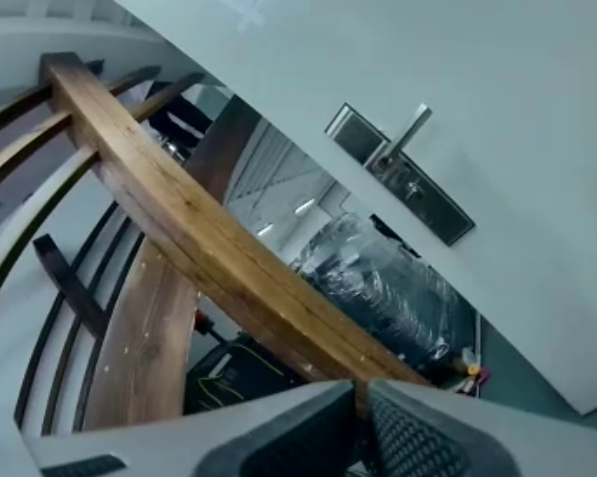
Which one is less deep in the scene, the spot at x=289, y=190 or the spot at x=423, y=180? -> The spot at x=423, y=180
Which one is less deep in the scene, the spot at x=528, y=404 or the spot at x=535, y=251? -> The spot at x=535, y=251
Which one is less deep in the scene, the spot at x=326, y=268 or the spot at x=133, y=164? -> The spot at x=133, y=164
